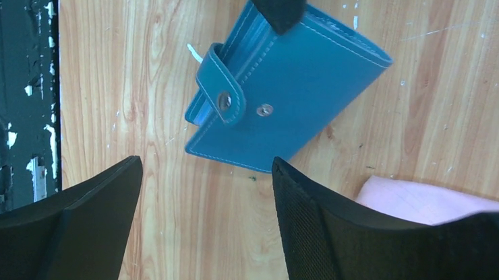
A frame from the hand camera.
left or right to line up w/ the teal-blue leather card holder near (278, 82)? right
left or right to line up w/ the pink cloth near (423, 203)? right
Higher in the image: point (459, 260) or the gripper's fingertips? the gripper's fingertips
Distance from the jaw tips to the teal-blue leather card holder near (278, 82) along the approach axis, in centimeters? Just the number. 2.7
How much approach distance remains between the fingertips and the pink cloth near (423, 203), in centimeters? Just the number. 1.0
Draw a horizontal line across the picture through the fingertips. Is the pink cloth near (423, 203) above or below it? below
